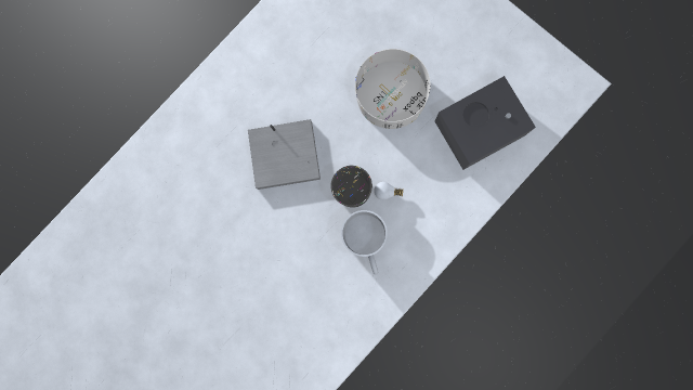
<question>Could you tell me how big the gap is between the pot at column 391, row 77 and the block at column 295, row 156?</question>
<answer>9.8 cm</answer>
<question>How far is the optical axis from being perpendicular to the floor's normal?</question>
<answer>83°</answer>
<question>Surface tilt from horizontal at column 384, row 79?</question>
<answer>0°</answer>
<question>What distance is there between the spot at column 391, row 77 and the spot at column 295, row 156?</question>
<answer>25.2 cm</answer>
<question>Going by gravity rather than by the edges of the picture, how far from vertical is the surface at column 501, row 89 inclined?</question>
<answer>90°</answer>
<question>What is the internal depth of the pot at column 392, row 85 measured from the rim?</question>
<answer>6.0 cm</answer>
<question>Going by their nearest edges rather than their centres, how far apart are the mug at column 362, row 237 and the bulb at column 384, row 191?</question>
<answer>3.2 cm</answer>
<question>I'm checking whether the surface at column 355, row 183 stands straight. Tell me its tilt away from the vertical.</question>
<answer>90°</answer>
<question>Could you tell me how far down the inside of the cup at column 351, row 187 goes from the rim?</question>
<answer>6.7 cm</answer>
